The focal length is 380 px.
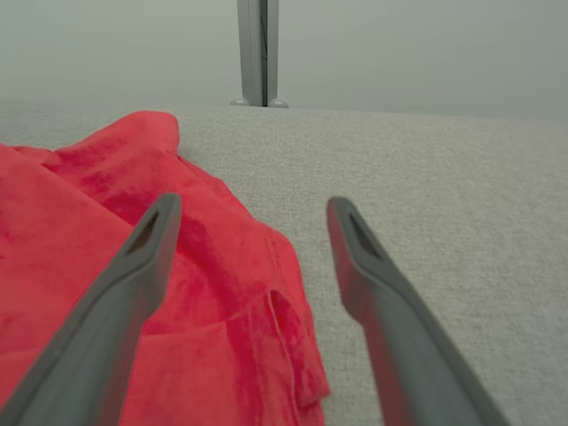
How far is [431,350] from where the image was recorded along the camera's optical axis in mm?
68

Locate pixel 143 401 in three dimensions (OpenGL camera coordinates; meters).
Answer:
(-0.052, -0.070, -0.139)

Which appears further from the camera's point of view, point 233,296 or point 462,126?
point 462,126

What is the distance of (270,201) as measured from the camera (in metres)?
0.240

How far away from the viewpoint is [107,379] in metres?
0.062

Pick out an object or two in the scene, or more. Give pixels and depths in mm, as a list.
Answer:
- garment [0, 258]: 185 mm

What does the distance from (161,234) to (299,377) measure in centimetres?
8.6

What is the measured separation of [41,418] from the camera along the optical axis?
0.053 metres

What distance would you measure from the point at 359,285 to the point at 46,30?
758 mm

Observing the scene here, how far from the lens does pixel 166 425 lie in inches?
5.26

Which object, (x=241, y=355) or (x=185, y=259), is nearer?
(x=241, y=355)

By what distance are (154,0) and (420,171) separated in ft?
1.696

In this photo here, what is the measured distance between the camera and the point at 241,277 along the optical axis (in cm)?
16.8

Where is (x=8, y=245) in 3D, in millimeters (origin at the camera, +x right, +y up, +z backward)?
(-151, -18, -192)

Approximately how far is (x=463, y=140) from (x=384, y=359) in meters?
0.291

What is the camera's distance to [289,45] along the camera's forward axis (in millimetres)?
588

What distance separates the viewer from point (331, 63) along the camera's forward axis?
0.599m
